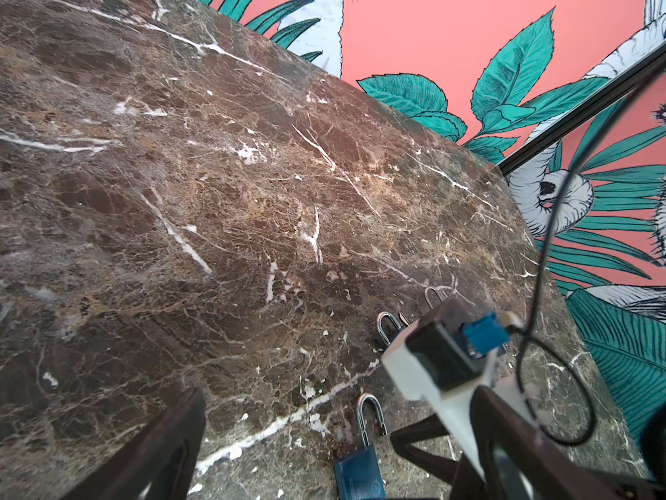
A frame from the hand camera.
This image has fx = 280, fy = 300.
Relative to where the jaws point in the wrist view, the blue padlock at [363, 480] is 16.4 centimeters down.
To be level with the blue padlock at [363, 480], the gripper must still advance 5.5 centimeters.
For the fingers to line up with the blue padlock at [363, 480], the hand should shift 2.4 centimeters to the right.
